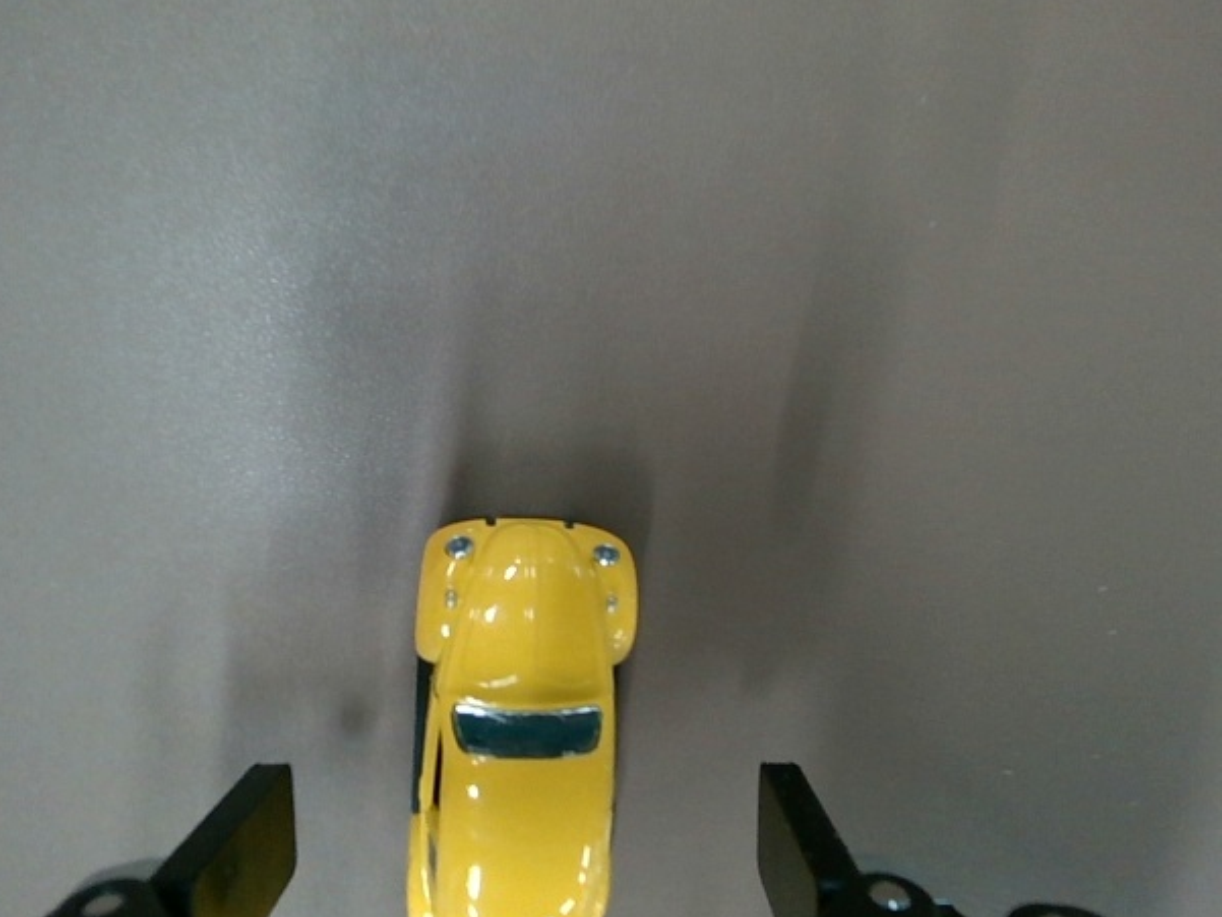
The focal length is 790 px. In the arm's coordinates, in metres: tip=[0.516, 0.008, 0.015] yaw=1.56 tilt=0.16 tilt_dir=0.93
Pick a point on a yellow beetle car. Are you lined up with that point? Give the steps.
Yellow beetle car: at (521, 771)
Spot straight below the gripper: (528, 778)
Error right in the image: about -0.002 m
Error up in the image: about 0.006 m
Image right, in the arm's axes = (cos(yaw), sin(yaw)) = (cos(1.56), sin(1.56)) = (0.011, 1.000)
Image up, in the arm's axes = (-sin(yaw), cos(yaw)) = (-1.000, 0.011)
Move = error right * image right + error up * image up = -0.002 * (0.011, 1.000) + 0.006 * (-1.000, 0.011) = (-0.006, -0.002) m
Target = tip + move = (0.516, 0.008) + (-0.006, -0.002) = (0.510, 0.006) m
Distance to move = sqrt((-0.006)^2 + (-0.002)^2) = 0.006 m
Lined up (within 0.02 m)? 0.006 < 0.02, so yes
